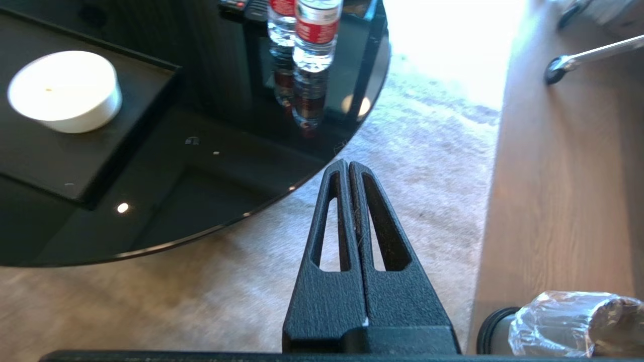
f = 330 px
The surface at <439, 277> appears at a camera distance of 85.0cm.
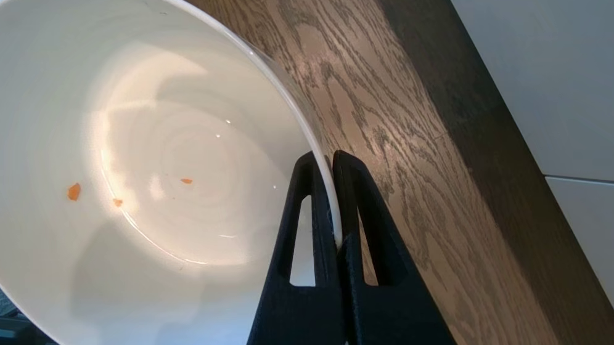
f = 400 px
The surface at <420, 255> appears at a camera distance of 61.9cm.
